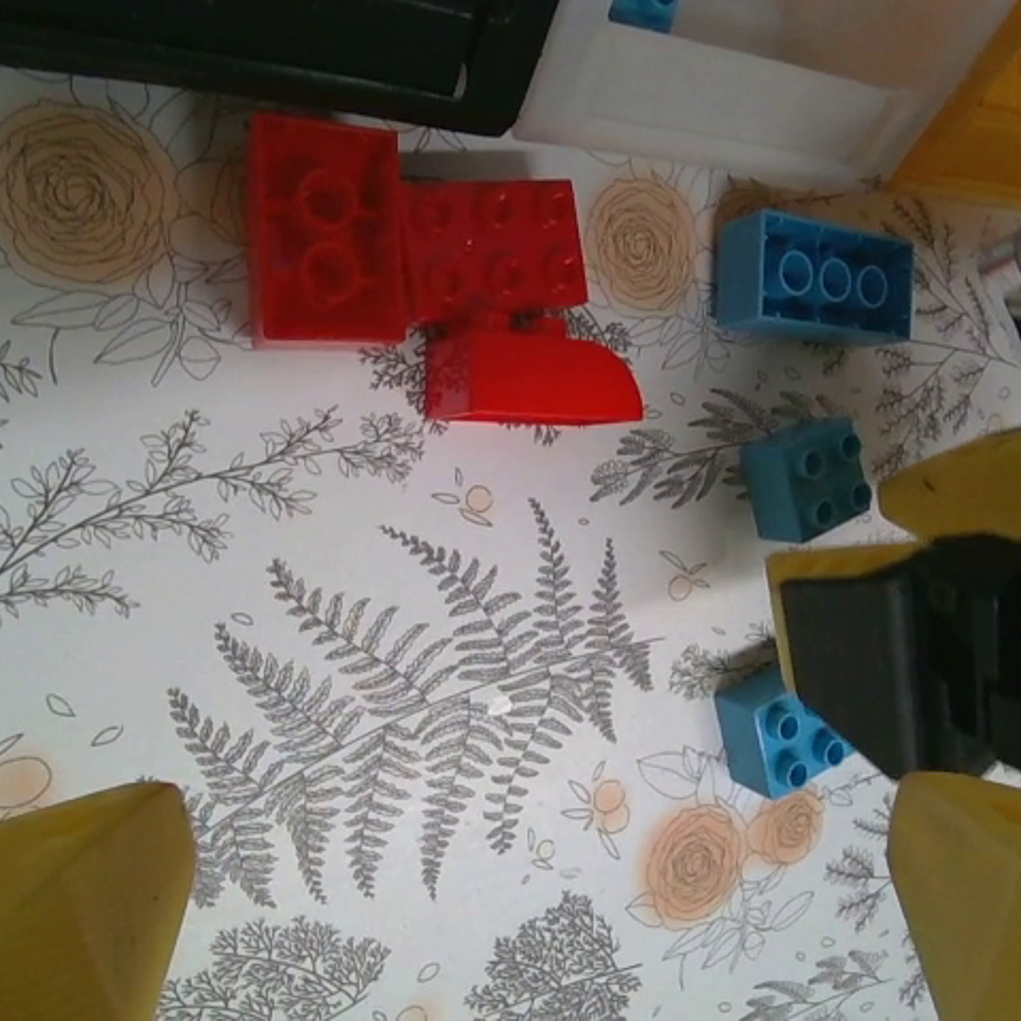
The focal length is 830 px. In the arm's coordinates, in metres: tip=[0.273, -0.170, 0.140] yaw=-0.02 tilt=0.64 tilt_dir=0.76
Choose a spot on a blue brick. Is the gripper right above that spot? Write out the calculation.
Blue brick: pixel (798, 277)
Going straight down, the gripper lands at: (301, 644)
Error right in the image ≈ 0.145 m
Error up in the image ≈ 0.100 m
Image right, in the arm's axes = (cos(yaw), sin(yaw)) = (cos(-0.02), sin(-0.02)) = (1.000, -0.020)
Image up, in the arm's axes = (-sin(yaw), cos(yaw)) = (0.020, 1.000)
Move = error right · image right + error up · image up = 0.145 · (1.000, -0.020) + 0.100 · (0.020, 1.000) = (0.147, 0.097) m
Target = tip + move = (0.273, -0.170) + (0.147, 0.097) = (0.420, -0.073) m
Distance to move = √(0.147² + 0.097²) = 0.176 m
Lined up (within 0.02 m)? 0.176 ≥ 0.02, so no
